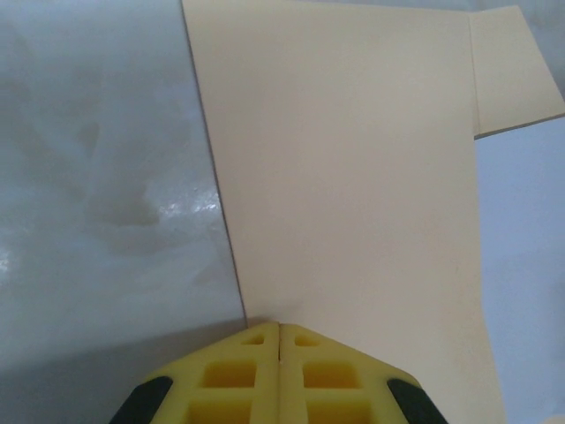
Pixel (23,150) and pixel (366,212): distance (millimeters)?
They're about 88 mm apart.

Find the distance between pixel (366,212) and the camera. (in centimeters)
Looks like 10.7 cm.

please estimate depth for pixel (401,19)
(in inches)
I'd say 4.4 in.

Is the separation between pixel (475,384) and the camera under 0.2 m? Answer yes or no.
Yes

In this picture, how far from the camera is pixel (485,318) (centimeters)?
I'd say 13.8 cm.

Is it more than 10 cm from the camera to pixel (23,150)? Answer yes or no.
No

